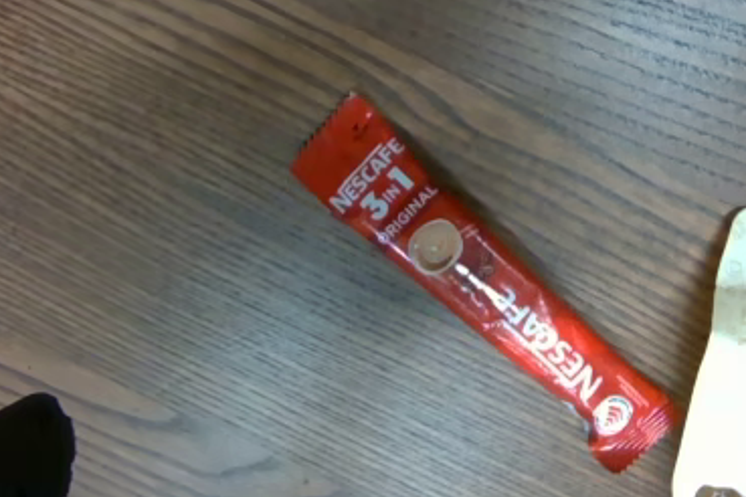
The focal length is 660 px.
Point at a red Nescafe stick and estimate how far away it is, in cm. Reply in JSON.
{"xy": [358, 168], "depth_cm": 20.9}
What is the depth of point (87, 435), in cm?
25.9
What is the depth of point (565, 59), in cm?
20.2
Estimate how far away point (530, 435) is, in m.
0.240
